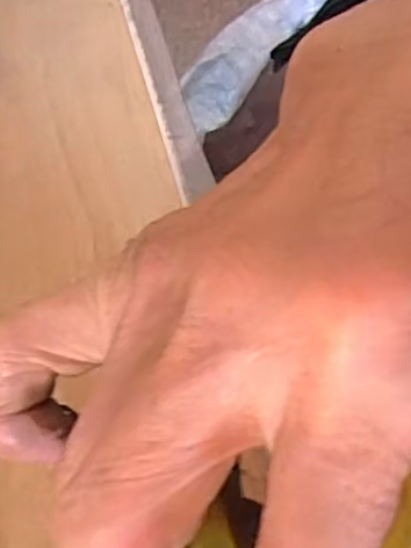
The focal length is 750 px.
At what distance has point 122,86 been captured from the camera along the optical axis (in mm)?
324

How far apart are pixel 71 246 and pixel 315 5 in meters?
0.413

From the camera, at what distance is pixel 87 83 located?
1.061ft

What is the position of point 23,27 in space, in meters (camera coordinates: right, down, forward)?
(-0.087, -0.118, 0.342)

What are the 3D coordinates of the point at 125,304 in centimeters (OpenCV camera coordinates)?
(-1.6, 0.6, 14.8)

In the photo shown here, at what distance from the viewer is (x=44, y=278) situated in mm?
264

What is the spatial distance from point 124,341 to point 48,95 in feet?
0.666

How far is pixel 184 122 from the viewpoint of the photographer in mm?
314

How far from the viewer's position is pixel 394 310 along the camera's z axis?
0.114 m

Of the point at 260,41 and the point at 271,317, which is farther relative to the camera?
the point at 260,41

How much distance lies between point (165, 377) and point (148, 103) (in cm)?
21.4

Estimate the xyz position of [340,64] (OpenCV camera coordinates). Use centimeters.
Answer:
(3.2, -5.0, 17.5)

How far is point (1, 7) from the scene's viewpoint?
0.351m

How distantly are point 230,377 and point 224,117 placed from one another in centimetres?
45.4

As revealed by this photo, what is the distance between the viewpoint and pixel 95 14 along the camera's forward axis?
34.9cm

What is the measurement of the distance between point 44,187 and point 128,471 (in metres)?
0.190

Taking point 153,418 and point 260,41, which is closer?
point 153,418

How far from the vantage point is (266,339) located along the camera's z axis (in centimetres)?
12.1

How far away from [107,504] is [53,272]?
153mm

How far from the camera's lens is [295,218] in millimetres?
130
